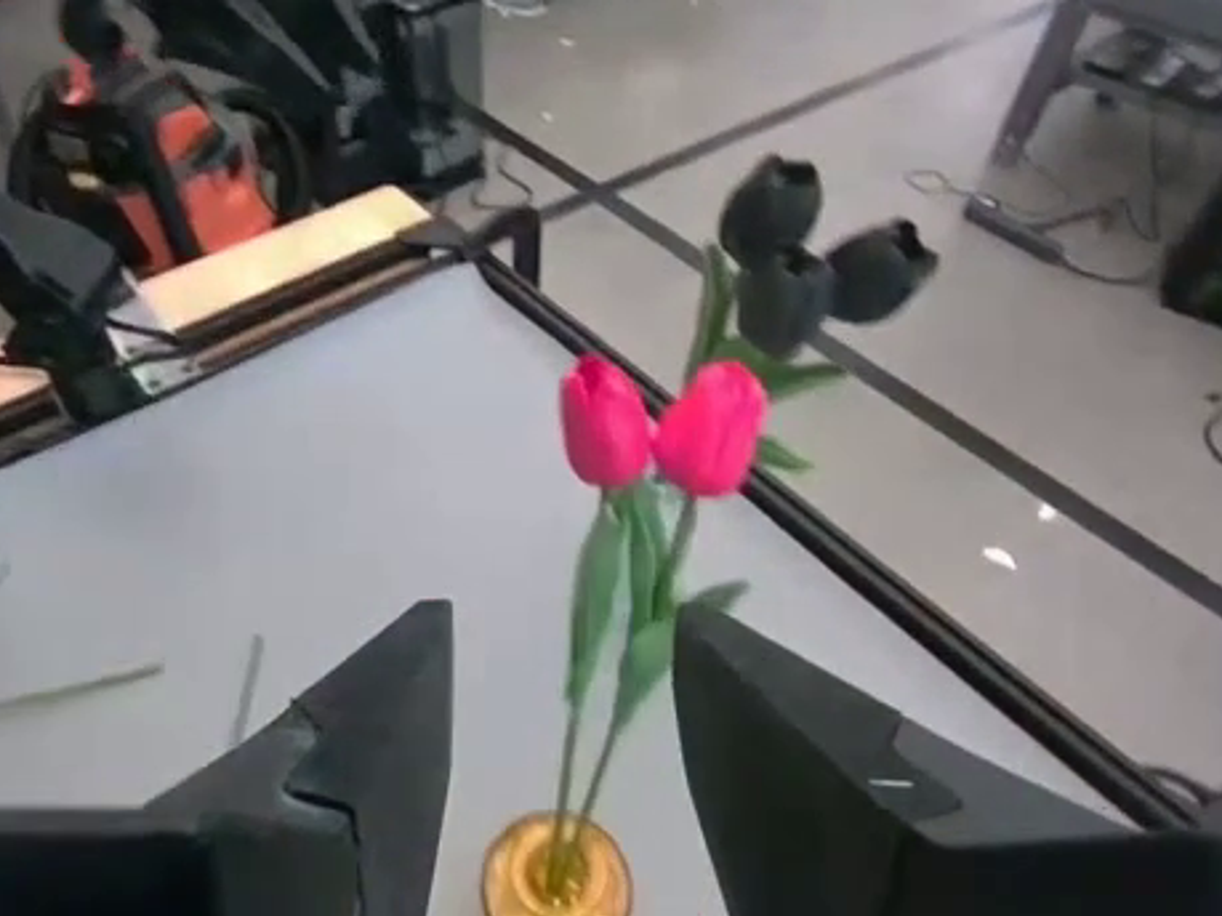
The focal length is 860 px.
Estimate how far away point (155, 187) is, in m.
1.75
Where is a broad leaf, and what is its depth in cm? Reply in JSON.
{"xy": [600, 555], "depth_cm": 31.8}
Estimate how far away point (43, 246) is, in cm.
59.1
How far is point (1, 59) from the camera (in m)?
2.96
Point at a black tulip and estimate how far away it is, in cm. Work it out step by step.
Location: (885, 264)
Edges: (853, 238), (899, 307)
Size in the image = √((899 − 853)² + (307 − 238)²) = 83 px
Physical size ≈ 3.3 cm
Distance = focal length × physical size ÷ size in the image = 860 × 3.3 ÷ 83 = 34.2 cm
